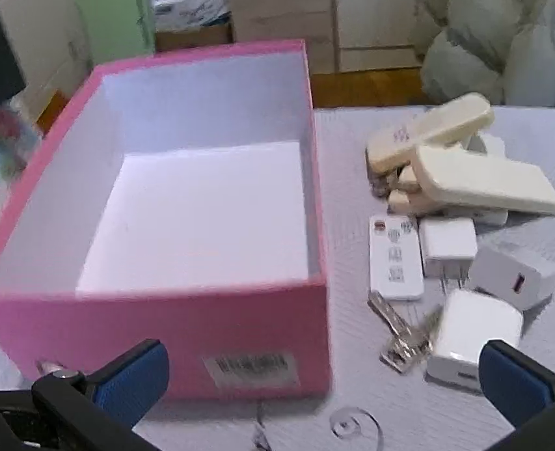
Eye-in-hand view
[INFO] the grey puffer jacket at column 535, row 4 camera depth (cm): 76.7
[INFO] the surface at column 372, row 151 z distance from camera (cm): 42.8
[INFO] the flat white remote at column 393, row 258 depth value (cm): 35.1
[INFO] the surface at column 43, row 423 z distance from camera (cm): 8.5
[INFO] z offset the surface at column 300, row 377 from the empty pink box at column 157, row 310 (cm): 4.2
